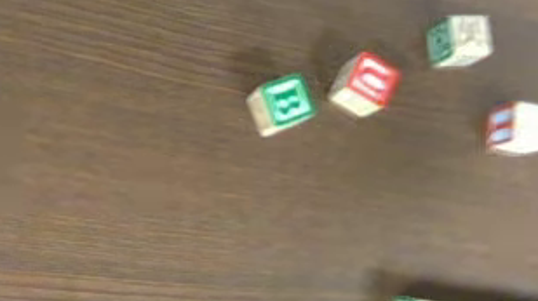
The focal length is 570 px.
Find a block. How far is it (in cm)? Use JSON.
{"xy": [366, 80], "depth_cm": 38.5}
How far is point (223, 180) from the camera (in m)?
0.389
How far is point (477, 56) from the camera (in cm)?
41.0
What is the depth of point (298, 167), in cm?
40.1
